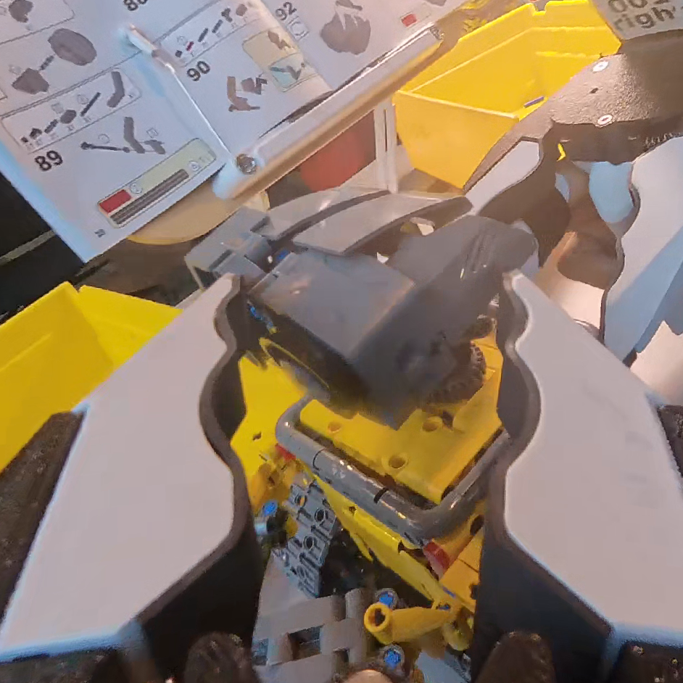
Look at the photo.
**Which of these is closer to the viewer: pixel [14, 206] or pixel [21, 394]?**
Of pixel [14, 206] and pixel [21, 394], the shallower in depth is pixel [21, 394].

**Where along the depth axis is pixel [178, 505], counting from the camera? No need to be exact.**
Pixel [178, 505] has a depth from the camera of 8 cm.

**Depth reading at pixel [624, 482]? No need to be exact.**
From the viewpoint of this photo, pixel [624, 482] is 8 cm away.

